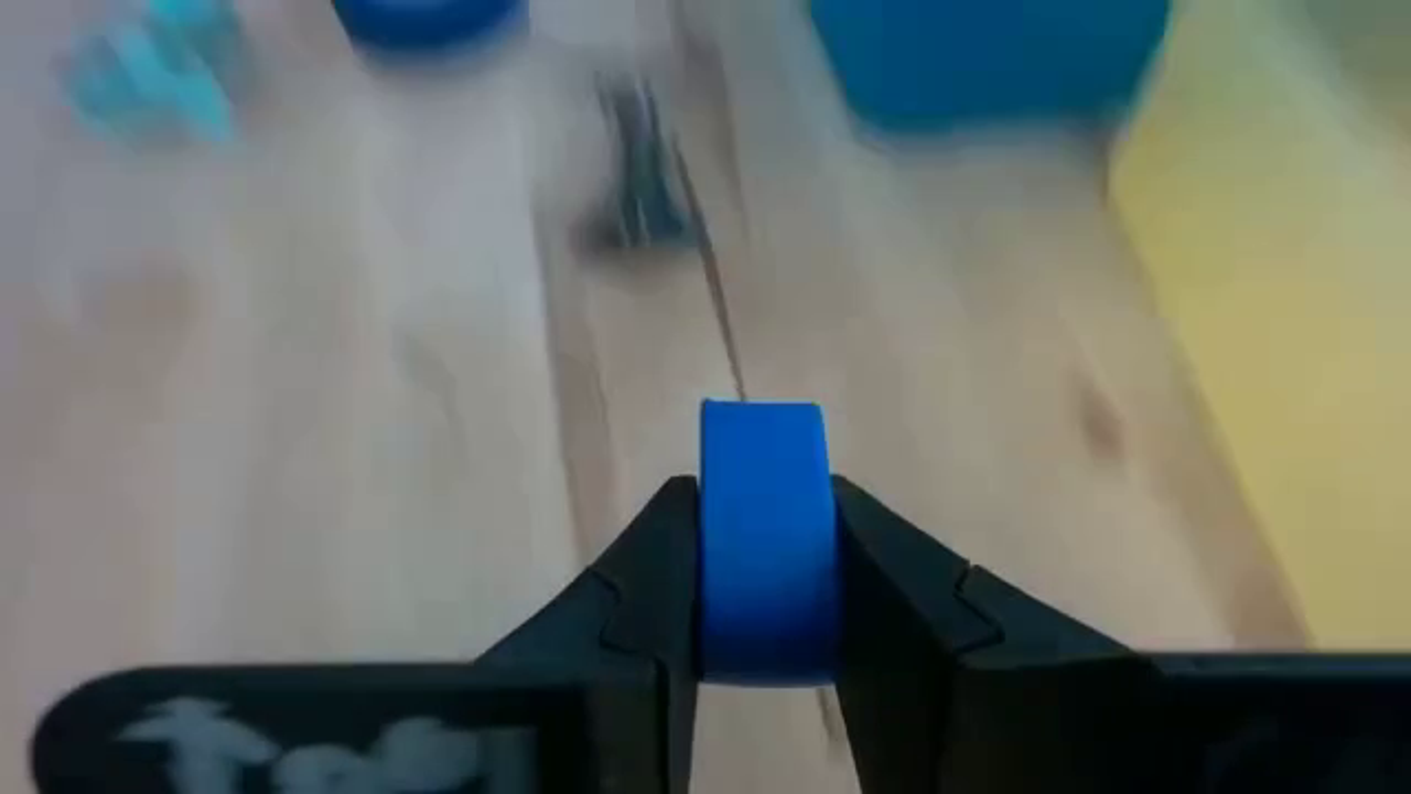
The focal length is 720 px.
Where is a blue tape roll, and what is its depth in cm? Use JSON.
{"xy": [766, 638], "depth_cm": 8.2}
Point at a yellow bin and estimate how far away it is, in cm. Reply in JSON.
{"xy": [1262, 168], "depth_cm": 20.8}
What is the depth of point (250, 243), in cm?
20.1
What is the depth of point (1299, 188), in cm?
20.7
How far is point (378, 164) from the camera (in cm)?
21.6
